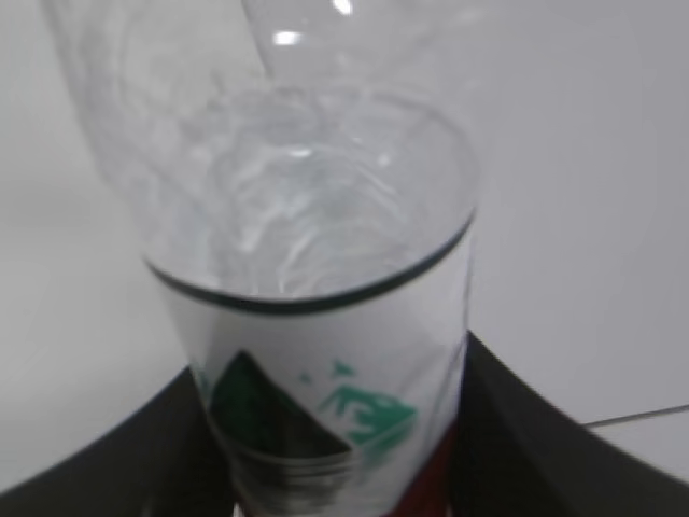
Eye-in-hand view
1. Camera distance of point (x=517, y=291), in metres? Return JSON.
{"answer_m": 0.322}
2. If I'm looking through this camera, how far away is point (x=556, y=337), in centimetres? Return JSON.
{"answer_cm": 31.1}
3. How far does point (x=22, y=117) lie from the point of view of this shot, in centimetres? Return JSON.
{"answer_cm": 26.3}
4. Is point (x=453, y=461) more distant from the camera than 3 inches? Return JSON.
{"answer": true}
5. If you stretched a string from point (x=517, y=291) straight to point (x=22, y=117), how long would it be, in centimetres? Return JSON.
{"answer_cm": 28.5}
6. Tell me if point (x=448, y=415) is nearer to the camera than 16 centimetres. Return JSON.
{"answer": true}
